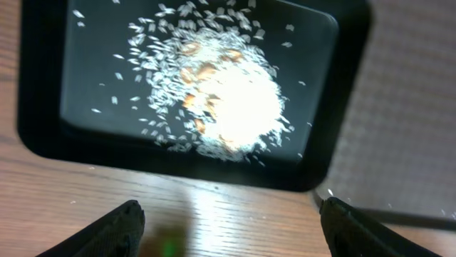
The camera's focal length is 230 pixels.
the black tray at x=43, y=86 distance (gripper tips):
0.20 m
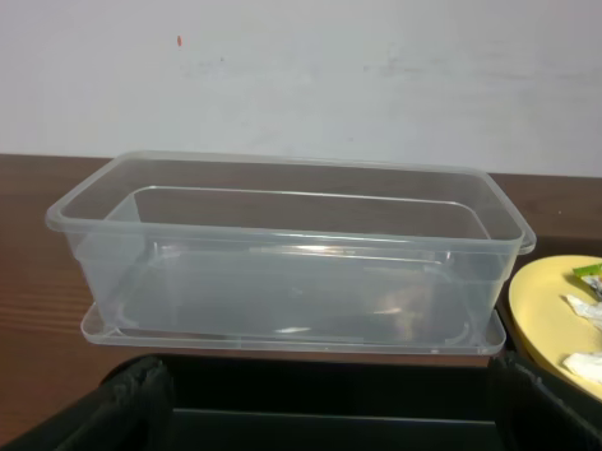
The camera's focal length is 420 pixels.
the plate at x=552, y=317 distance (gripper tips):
0.31 m
